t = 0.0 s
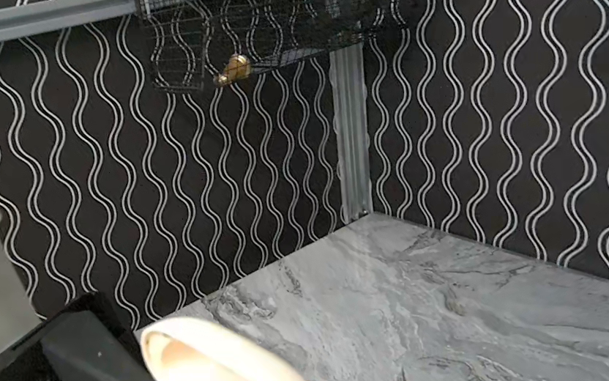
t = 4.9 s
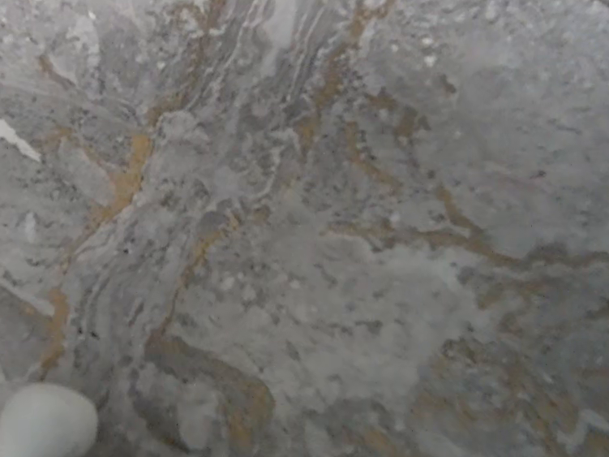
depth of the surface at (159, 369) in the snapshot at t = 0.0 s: 12.0 cm
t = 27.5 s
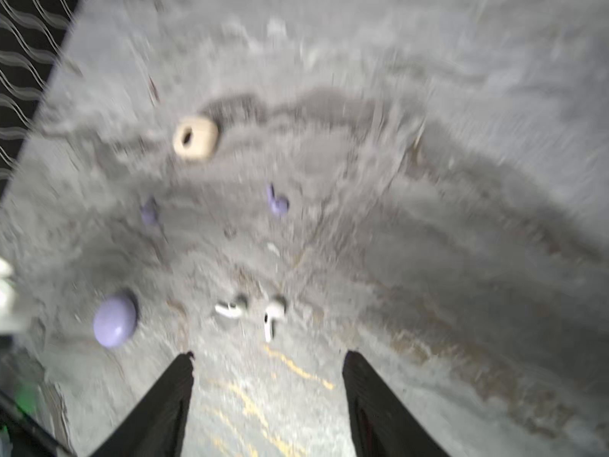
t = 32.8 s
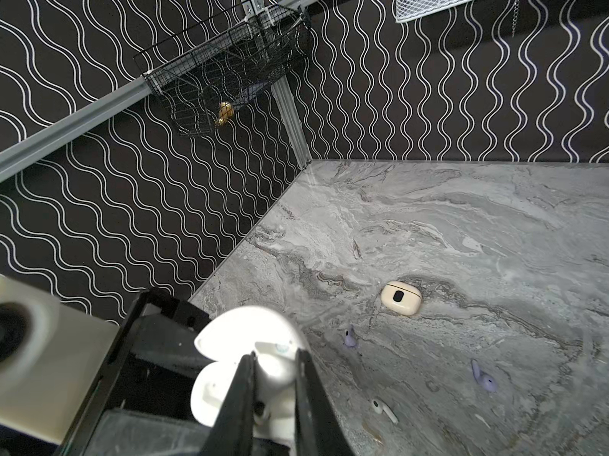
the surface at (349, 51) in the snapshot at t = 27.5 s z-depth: 26.6 cm
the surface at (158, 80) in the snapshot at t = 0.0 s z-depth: 64.5 cm
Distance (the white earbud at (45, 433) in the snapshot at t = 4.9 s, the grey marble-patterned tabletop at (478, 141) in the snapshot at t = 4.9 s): 9.8 cm
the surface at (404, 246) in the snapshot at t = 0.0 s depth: 78.0 cm
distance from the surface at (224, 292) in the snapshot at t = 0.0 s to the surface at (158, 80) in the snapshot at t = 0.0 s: 29.3 cm
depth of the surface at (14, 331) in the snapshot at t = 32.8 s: 7.8 cm
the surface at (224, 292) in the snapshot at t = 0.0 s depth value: 69.3 cm
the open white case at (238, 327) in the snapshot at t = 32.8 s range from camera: 9.9 cm
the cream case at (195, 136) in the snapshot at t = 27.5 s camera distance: 26.3 cm
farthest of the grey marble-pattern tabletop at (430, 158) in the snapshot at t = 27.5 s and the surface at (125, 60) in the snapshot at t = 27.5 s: The surface at (125, 60) in the snapshot at t = 27.5 s
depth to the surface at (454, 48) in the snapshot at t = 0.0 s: 76.0 cm
